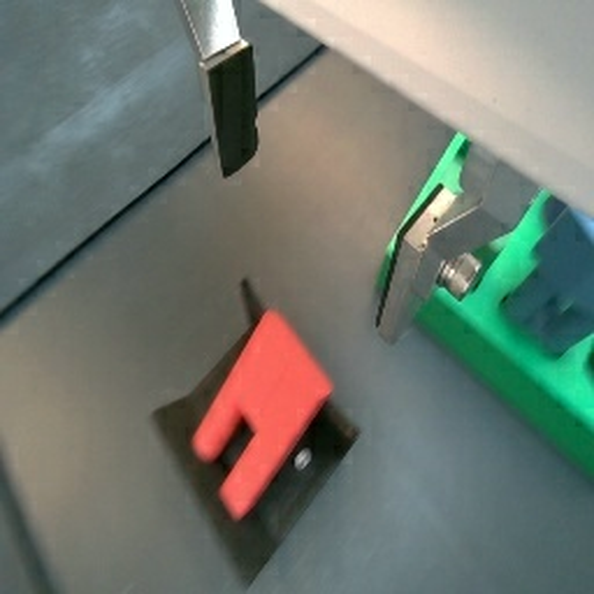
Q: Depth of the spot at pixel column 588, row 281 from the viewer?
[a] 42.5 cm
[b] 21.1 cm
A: [b]
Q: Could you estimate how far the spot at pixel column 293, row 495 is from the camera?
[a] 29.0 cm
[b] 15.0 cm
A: [a]
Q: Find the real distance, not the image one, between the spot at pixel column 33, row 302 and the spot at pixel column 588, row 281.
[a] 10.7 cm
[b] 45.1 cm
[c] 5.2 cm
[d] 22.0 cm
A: [b]
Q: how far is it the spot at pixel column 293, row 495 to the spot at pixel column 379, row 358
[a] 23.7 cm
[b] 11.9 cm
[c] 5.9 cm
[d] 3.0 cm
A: [b]
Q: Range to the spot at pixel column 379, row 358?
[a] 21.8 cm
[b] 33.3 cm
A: [b]
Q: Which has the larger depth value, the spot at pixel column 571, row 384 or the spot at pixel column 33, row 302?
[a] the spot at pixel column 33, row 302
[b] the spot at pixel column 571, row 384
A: [a]
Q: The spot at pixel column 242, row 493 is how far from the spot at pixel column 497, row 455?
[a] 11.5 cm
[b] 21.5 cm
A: [b]
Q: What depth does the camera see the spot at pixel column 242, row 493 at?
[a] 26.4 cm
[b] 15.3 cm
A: [a]
